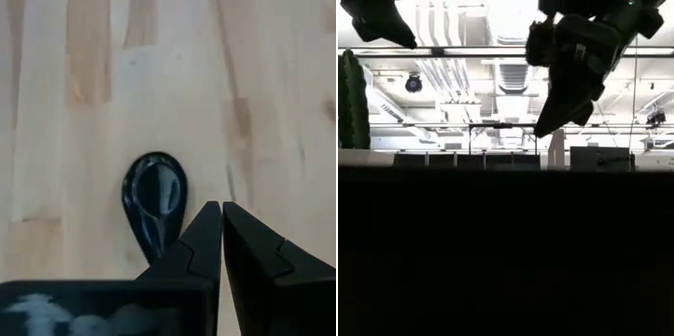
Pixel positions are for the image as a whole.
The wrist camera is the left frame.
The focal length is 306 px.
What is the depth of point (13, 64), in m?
0.279
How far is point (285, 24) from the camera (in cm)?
25.5
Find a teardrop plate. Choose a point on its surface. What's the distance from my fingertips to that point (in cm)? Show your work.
Where the fingertips would meet: at (228, 218), depth: about 10.9 cm
Teardrop plate: at (154, 195), depth: about 21.9 cm
Forward = object depth - fingertip depth = 21.9 - 10.9 = 11.0 cm
Right of the fingertips: about -4.2 cm
Down from the fingertips: about 0.2 cm
Distance = sqrt(forward^2 + right^2 + down^2) = sqrt(11.0^2 + (-4.2)^2 + 0.2^2) = 11.8 cm
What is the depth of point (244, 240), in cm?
7.6
